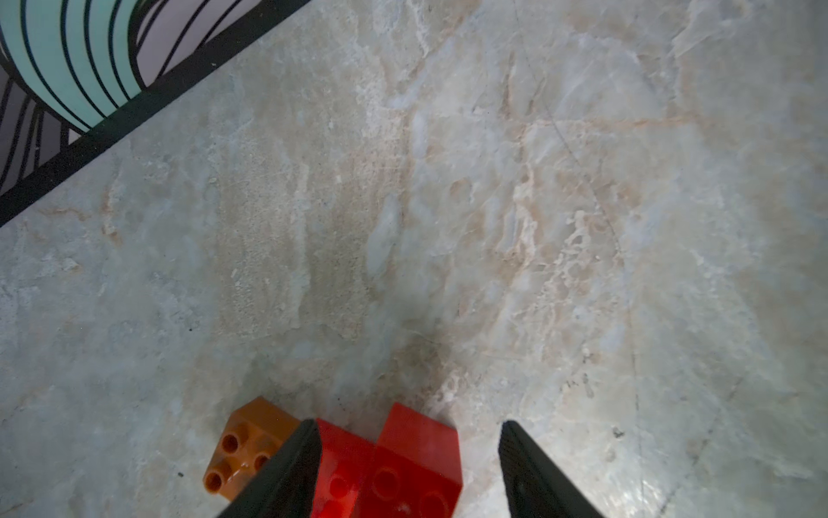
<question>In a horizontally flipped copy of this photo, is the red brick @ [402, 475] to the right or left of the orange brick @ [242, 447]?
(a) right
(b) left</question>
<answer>b</answer>
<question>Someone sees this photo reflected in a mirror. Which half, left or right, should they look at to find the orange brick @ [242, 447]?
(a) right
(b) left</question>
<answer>a</answer>
